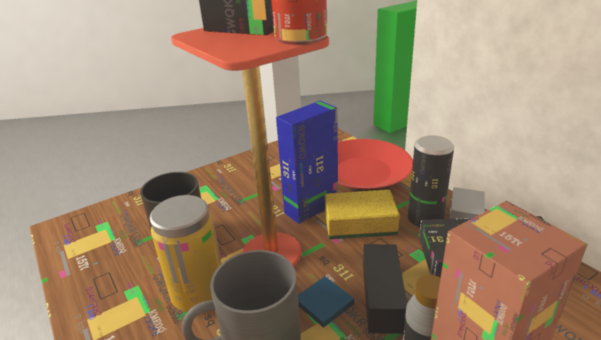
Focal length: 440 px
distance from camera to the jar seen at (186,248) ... 486 mm
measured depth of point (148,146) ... 2415 mm
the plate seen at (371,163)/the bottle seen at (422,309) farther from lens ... the plate
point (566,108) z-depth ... 803 mm
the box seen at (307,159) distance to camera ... 637 mm
